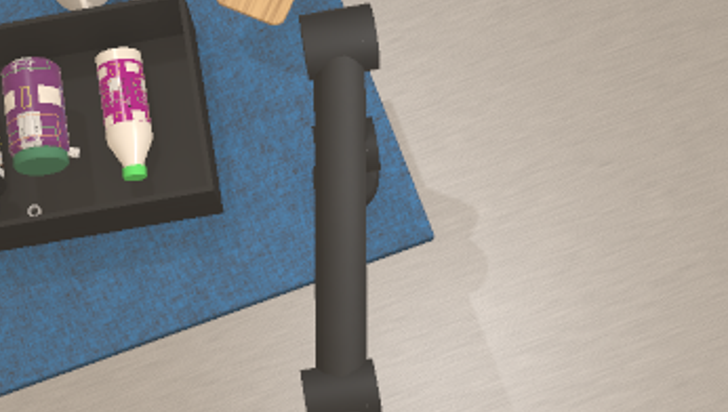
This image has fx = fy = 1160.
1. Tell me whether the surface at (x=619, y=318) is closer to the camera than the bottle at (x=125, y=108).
No
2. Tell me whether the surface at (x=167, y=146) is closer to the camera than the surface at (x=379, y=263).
Yes
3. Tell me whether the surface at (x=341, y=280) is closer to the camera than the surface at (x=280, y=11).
Yes
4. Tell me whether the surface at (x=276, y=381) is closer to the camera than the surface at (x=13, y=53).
No
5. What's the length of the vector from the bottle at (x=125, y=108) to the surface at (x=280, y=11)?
23 cm
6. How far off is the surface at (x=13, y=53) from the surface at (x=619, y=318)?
135 cm
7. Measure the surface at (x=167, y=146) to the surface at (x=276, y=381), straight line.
90 cm
